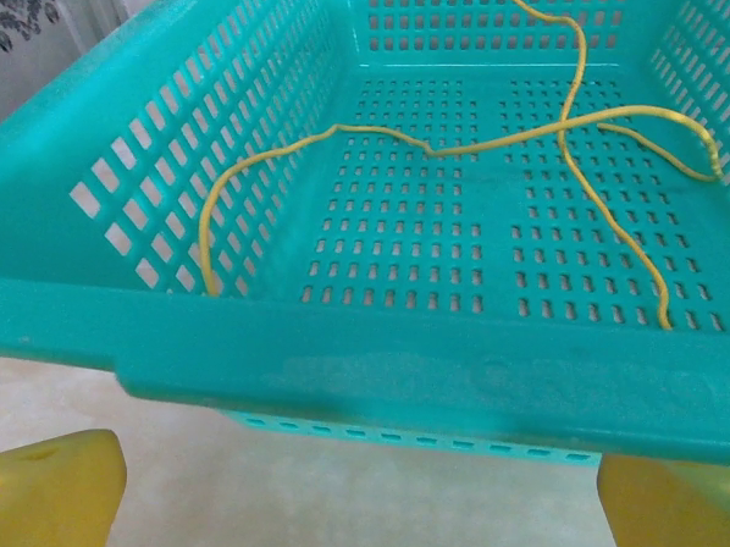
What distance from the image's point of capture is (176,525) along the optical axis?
147 millimetres

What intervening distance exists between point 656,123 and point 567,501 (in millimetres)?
227

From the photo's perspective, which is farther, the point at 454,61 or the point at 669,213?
the point at 454,61

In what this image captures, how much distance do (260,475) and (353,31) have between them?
30.1cm

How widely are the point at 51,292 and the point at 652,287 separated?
20.6 centimetres

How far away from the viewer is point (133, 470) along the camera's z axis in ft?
0.53

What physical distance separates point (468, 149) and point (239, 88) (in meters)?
0.12

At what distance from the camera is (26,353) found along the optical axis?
0.230ft

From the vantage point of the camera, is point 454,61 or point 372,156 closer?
point 372,156

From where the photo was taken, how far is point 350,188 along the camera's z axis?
25.3cm

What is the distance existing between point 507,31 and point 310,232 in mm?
209

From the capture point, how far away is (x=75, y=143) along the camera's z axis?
0.387 ft

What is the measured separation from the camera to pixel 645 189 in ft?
0.78

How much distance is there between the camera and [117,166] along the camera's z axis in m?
0.13

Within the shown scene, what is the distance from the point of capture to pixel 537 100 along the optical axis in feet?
1.00

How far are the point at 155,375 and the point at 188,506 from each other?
11.0 centimetres

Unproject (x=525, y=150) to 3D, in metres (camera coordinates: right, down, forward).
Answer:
(0.089, -0.068, 0.268)

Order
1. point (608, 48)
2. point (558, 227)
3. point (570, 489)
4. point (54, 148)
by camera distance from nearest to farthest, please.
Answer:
point (54, 148) → point (570, 489) → point (558, 227) → point (608, 48)

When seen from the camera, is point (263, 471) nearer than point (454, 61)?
Yes

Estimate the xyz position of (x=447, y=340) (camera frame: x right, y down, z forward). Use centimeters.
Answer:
(1.1, 0.9, 6.5)

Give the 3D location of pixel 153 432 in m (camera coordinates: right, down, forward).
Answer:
(-0.076, 0.057, 0.170)

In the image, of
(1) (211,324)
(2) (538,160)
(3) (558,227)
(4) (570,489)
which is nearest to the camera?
(1) (211,324)

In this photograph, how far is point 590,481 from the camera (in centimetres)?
15.0
